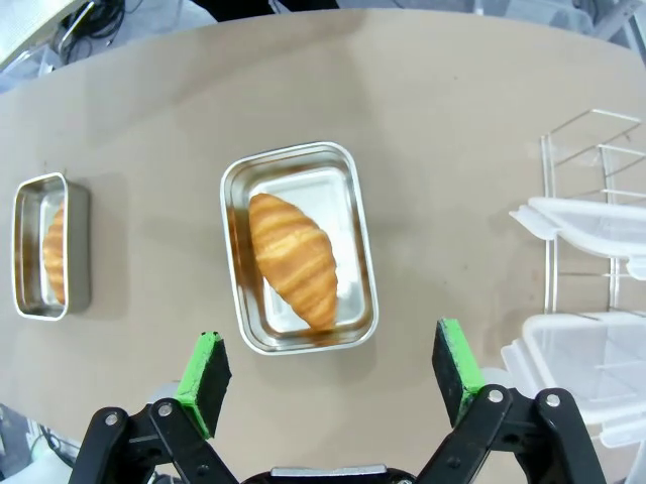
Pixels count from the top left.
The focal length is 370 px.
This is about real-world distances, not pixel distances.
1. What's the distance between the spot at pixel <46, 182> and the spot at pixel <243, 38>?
31.3cm
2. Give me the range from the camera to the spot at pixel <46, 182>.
37.7cm
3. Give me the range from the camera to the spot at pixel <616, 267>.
32.6cm
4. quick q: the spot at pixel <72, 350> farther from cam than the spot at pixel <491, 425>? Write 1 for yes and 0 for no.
1
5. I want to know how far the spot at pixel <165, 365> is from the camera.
39.4cm
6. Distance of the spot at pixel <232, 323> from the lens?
38.3cm
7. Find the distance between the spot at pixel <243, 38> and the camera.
39.0cm
